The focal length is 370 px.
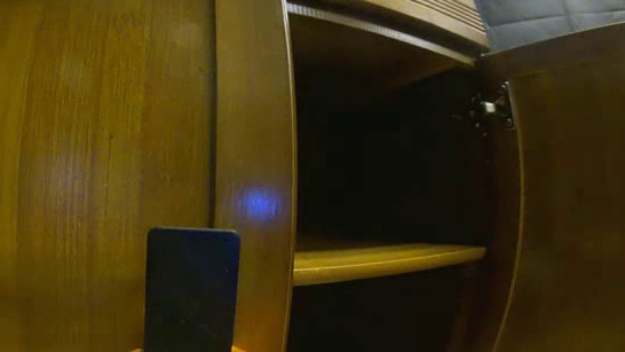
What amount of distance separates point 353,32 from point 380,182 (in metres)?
0.301

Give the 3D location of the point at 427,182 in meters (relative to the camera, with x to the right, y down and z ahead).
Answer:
(0.154, 0.009, 0.468)

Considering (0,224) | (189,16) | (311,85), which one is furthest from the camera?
(311,85)

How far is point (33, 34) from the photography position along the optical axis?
143mm

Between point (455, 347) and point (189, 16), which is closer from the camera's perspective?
point (189, 16)

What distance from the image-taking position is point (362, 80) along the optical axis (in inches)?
18.04

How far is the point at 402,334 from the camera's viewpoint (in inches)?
18.77

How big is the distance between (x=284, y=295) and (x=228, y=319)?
4.9 cm

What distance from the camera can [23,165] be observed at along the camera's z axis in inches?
5.38

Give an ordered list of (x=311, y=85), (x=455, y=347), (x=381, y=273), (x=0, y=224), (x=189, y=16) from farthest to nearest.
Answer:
1. (x=311, y=85)
2. (x=455, y=347)
3. (x=381, y=273)
4. (x=189, y=16)
5. (x=0, y=224)

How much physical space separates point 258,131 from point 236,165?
0.069 feet

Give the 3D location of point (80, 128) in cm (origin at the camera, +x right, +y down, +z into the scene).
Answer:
(-10.9, -2.7, 14.8)

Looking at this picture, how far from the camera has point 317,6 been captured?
28.1cm

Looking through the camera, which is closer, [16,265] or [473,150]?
[16,265]

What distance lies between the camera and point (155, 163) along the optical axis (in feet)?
0.521

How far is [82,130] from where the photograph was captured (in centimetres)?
14.9

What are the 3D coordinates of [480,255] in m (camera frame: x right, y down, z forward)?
(0.189, 0.090, 0.363)

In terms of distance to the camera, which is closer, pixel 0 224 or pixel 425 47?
pixel 0 224

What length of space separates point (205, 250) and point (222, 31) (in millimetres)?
126

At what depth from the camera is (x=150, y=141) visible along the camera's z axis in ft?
0.523

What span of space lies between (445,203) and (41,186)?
419mm

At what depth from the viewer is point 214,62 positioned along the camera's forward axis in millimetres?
172

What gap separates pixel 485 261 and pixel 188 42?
0.374 m
